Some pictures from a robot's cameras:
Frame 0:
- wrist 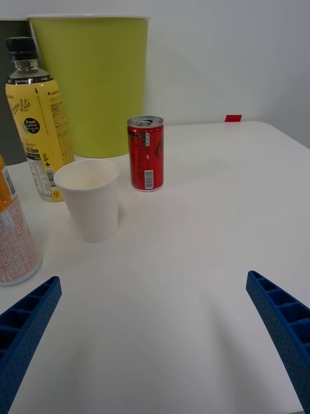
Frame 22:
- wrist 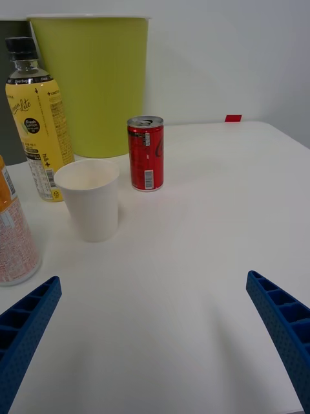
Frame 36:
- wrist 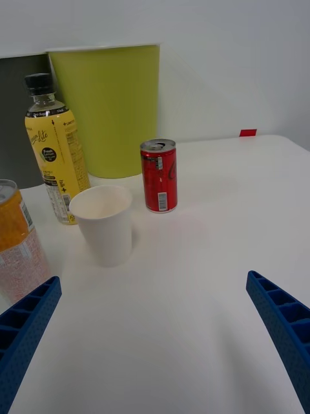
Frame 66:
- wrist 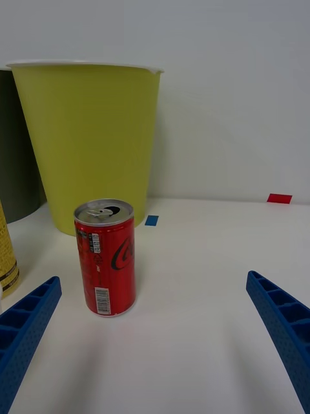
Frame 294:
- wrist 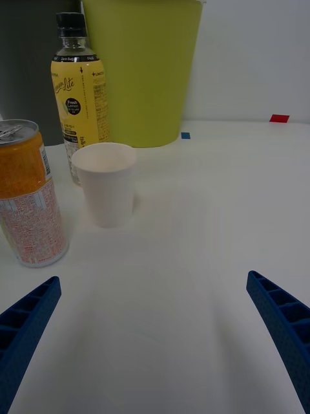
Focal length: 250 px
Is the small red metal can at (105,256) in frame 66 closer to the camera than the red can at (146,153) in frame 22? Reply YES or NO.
YES.

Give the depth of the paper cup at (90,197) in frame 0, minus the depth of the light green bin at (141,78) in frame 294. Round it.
-6 inches.

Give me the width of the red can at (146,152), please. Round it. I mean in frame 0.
About 2 inches.

